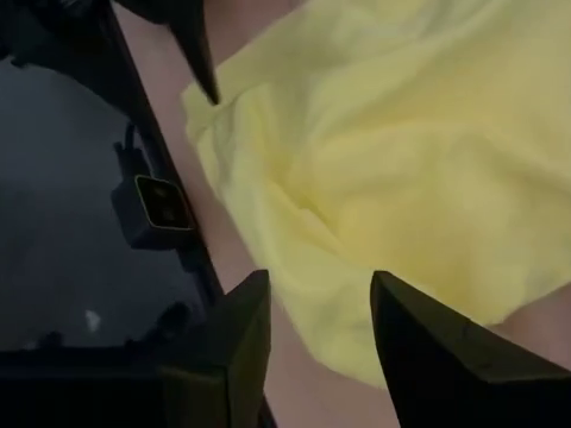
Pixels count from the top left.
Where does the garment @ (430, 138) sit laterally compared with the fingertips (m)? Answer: 0.067 m to the right.
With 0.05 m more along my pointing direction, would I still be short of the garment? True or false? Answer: True.
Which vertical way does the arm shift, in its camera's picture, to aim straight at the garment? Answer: Up.
